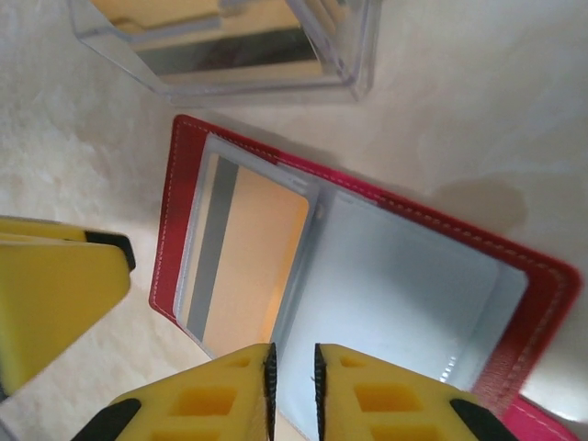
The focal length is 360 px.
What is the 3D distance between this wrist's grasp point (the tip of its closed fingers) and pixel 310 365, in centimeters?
4.5

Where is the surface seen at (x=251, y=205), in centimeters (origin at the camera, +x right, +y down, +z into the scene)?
(-1.7, -0.8, 14.2)

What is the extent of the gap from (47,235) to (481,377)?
150 millimetres

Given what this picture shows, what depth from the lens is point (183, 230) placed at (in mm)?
172

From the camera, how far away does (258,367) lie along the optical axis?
0.077m

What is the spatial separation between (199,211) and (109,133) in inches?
3.88

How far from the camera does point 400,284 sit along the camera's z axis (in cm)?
11.1

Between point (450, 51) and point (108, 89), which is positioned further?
point (108, 89)

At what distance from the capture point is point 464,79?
4.07 inches

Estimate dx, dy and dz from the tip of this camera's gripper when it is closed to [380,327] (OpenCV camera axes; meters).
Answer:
(0.027, -0.002, 0.023)

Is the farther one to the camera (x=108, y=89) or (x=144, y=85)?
(x=108, y=89)

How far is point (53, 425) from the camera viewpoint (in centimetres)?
31.4

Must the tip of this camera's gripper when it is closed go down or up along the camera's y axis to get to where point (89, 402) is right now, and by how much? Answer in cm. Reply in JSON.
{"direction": "down", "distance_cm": 9.9}

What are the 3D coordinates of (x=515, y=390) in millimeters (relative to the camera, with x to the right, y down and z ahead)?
(63, 47, 101)

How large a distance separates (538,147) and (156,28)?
13.5cm

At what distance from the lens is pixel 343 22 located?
0.116 metres

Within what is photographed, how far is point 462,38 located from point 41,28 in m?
0.282

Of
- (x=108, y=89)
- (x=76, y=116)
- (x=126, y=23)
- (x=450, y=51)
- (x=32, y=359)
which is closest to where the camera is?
(x=32, y=359)

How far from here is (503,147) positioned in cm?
9.9

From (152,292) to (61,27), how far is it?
18.7 cm

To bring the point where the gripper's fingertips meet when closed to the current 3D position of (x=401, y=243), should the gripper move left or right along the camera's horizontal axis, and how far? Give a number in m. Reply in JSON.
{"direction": "right", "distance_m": 0.032}

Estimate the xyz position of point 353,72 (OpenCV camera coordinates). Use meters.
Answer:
(0.020, -0.051, 0.121)

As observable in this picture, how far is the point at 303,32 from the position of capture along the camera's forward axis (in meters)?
0.112

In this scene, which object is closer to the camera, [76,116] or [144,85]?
[144,85]

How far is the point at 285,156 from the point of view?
0.141 metres

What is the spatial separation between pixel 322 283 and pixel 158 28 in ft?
0.371

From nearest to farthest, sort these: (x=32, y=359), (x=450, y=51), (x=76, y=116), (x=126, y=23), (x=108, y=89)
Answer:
(x=32, y=359), (x=450, y=51), (x=126, y=23), (x=108, y=89), (x=76, y=116)
